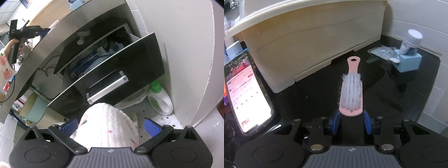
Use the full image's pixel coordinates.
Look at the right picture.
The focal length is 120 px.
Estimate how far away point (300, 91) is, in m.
0.208
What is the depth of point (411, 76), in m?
0.236
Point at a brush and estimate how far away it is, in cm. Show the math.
Position in the image: (352, 91)
Endpoints: (341, 86), (362, 86)
Size in the image = 362 − 341 = 21 px
Real size ≈ 3.6 cm
Distance from the camera = focal length × real size ÷ size in the image = 120 × 3.6 ÷ 21 = 20.6 cm
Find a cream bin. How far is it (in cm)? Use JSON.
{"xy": [314, 36], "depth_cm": 20.1}
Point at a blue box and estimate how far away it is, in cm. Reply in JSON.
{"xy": [408, 62], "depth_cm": 23.2}
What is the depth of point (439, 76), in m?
0.342
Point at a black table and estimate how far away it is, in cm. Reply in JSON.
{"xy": [314, 97], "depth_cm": 19.7}
